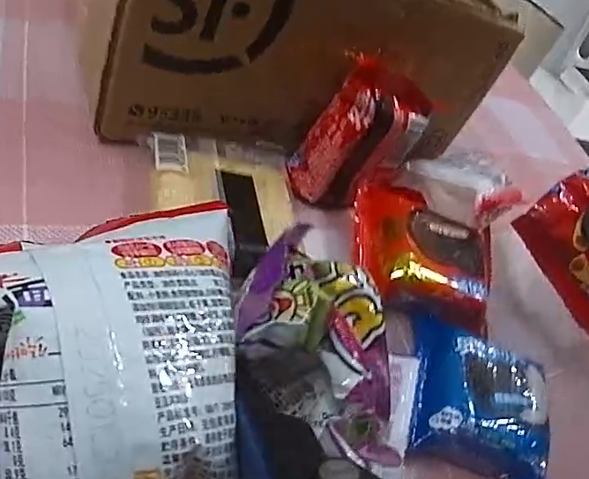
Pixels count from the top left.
Input: What distance is the spot at pixel (505, 381) from the camera at in m?
Output: About 0.251 m
Input: Measure how far the spot at pixel (323, 52) and the spot at pixel (18, 42) are from each other. [m]
Output: About 0.198 m
Input: Quick one: depth of the spot at pixel (392, 312) in m?
Output: About 0.284 m
Input: What's the distance from my viewpoint to the spot at pixel (504, 122) in m?
Output: About 0.513 m
Input: What distance separates the spot at pixel (144, 406) from the camera in m?
Output: About 0.093 m
Input: How far is the spot at pixel (453, 209) from where the picture was taken in m?
Output: About 0.316 m
